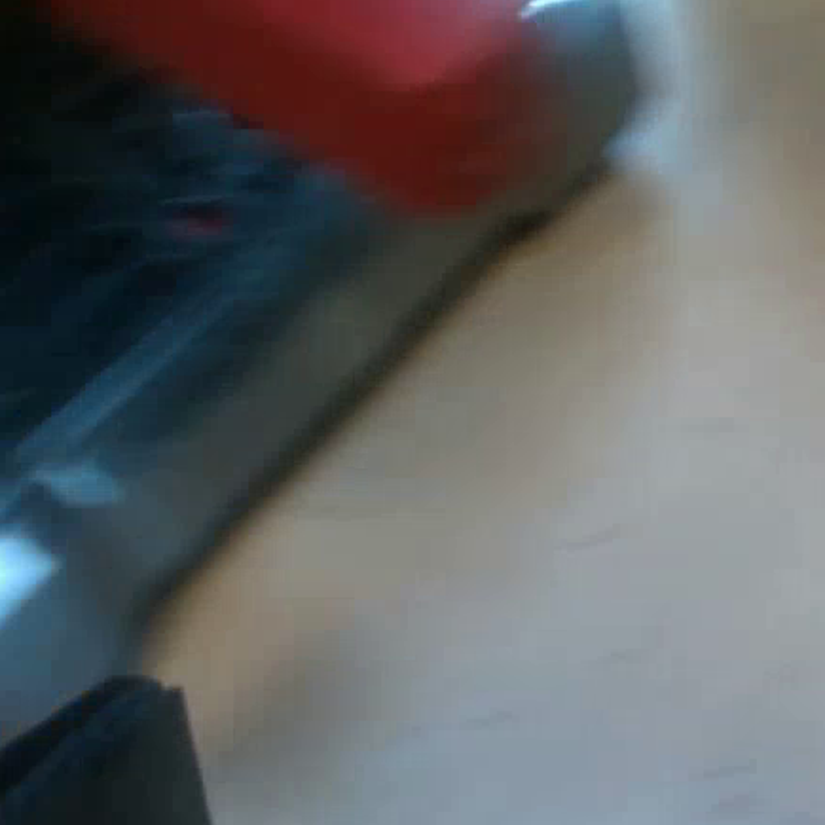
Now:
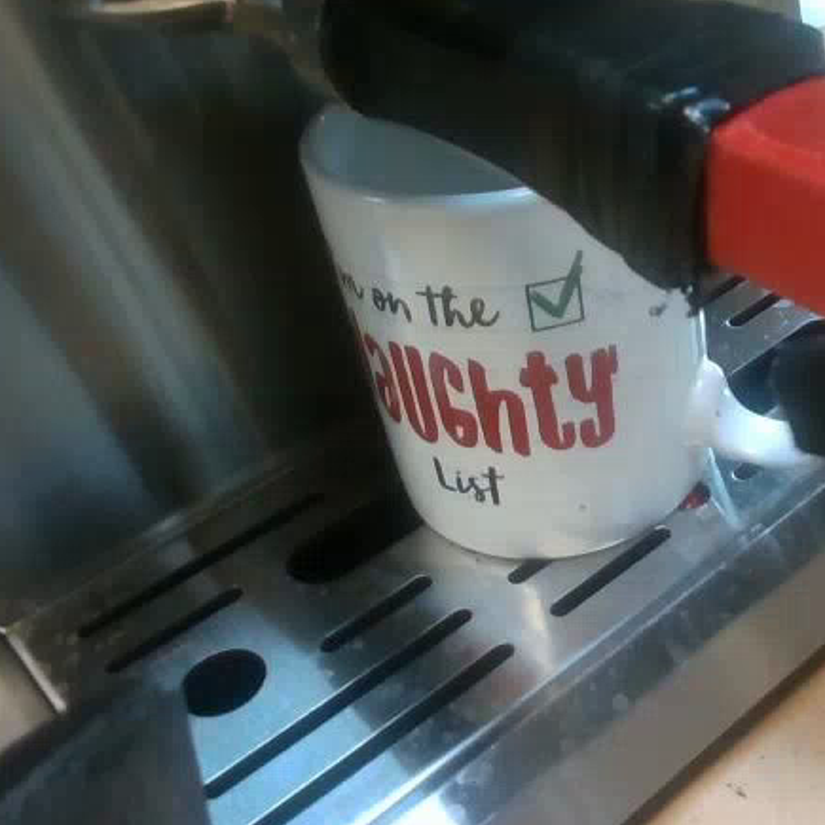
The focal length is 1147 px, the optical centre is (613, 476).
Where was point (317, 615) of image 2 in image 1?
out of view
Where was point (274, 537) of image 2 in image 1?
out of view
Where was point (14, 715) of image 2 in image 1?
out of view
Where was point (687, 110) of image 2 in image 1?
out of view
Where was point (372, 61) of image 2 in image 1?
out of view
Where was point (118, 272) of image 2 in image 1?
out of view
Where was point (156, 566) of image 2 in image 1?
out of view
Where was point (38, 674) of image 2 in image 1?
out of view
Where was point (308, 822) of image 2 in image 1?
out of view
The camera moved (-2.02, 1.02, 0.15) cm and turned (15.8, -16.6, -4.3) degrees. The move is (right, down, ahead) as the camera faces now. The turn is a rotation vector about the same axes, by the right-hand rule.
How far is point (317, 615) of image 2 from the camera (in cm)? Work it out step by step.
In image 1: out of view, so can't triangulate
Depth ≈ 25.9 cm
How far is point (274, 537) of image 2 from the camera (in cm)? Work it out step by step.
In image 1: out of view, so can't triangulate
Depth ≈ 28.2 cm
